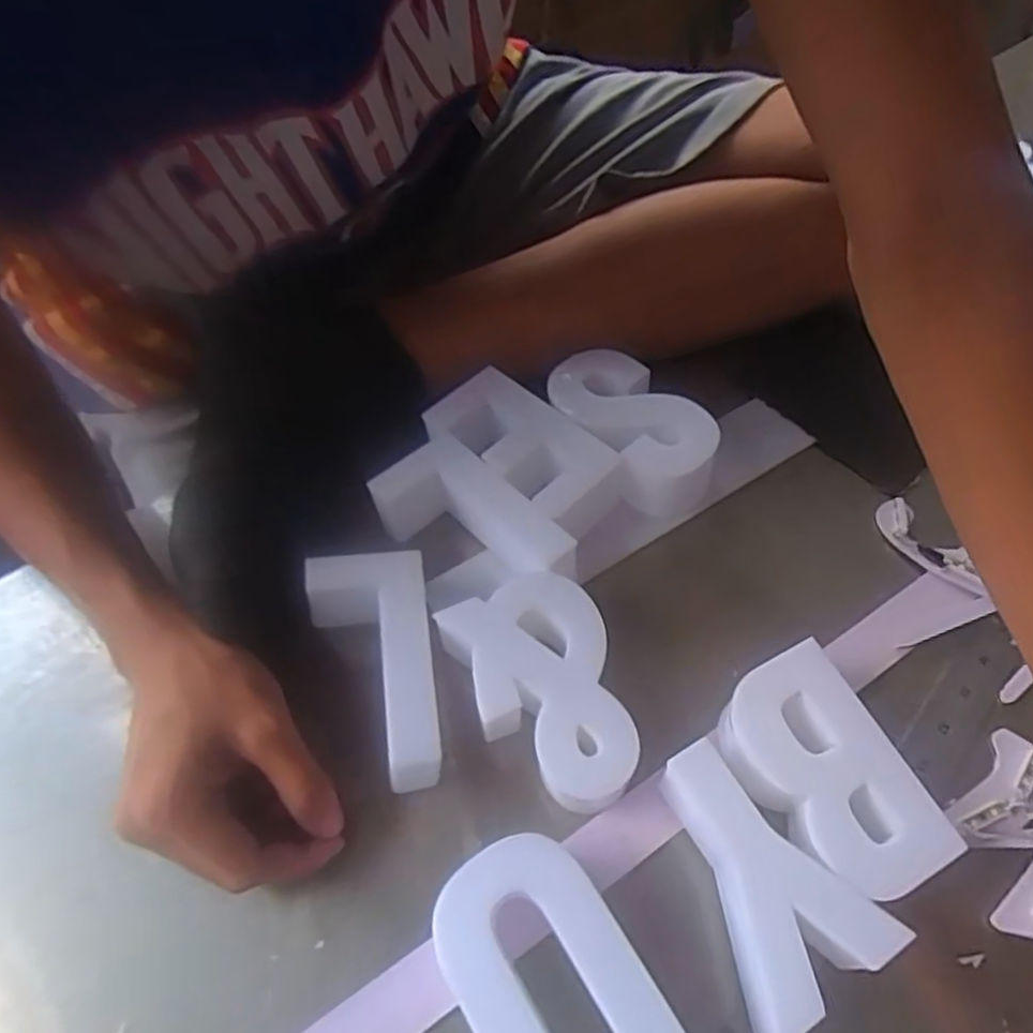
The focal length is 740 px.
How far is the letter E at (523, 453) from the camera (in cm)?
44.0
